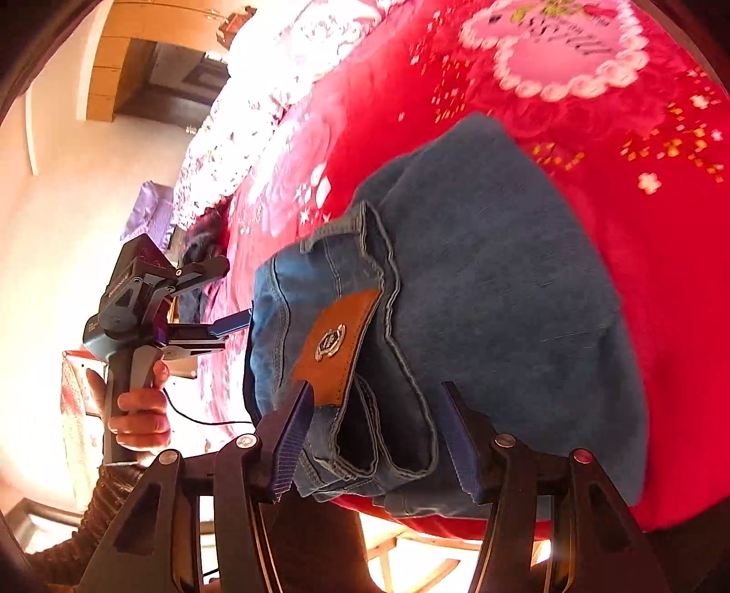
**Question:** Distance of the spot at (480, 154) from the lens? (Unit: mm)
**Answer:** Its depth is about 129 mm.

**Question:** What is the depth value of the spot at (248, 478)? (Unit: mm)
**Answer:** It's about 62 mm away.

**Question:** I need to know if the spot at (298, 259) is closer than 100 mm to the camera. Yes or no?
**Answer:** No

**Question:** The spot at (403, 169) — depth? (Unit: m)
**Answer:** Approximately 0.165 m.

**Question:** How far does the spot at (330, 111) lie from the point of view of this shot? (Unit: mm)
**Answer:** About 360 mm from the camera.

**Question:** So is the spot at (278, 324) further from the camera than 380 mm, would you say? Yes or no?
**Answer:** No

